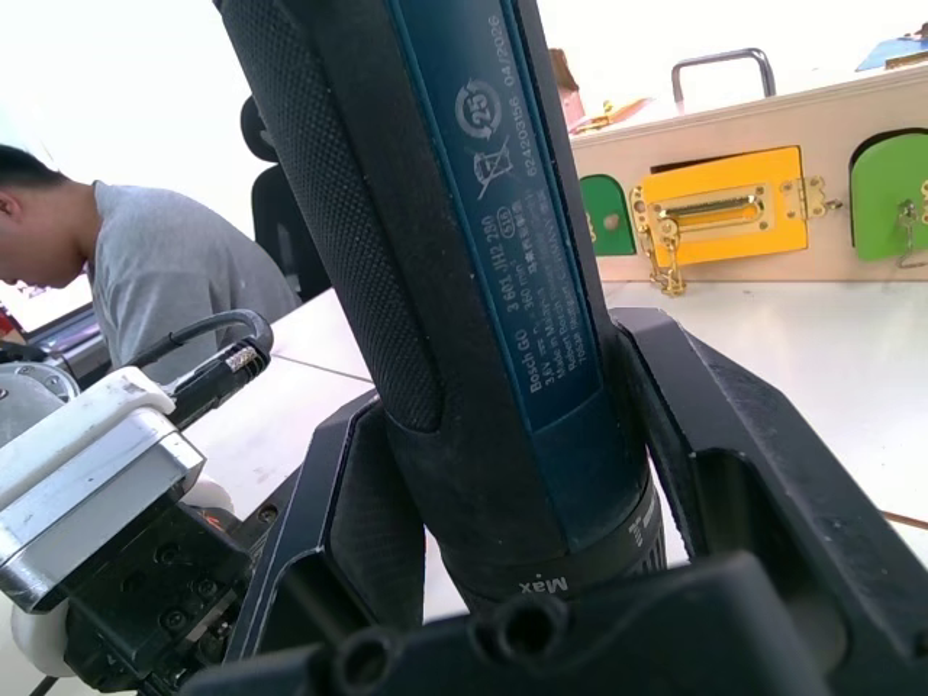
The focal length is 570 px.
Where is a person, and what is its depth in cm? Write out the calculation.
Location: (144, 276)
Endpoints: (111, 363), (160, 189)
Span in the image = √((160 − 111)² + (363 − 189)²) = 181 px
True span ≈ 28.9 cm
Distance = focal length × true span / span in the image = 570 × 28.9 / 181 = 91.0 cm
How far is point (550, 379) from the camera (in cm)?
6.8
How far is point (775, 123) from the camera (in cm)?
34.9
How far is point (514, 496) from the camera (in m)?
0.072
